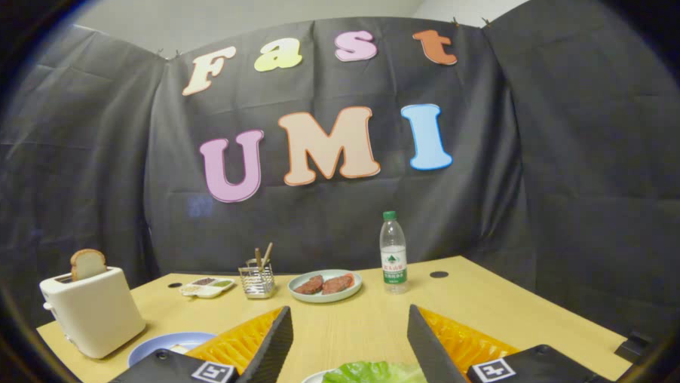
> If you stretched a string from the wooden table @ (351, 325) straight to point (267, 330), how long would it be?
0.391 meters
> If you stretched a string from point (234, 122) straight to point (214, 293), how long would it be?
0.799 meters
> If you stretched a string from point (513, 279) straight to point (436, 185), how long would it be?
0.602 meters
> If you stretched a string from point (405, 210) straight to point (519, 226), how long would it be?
0.515 meters
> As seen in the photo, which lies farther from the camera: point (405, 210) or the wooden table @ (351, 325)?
point (405, 210)
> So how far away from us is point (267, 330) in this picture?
0.103 meters
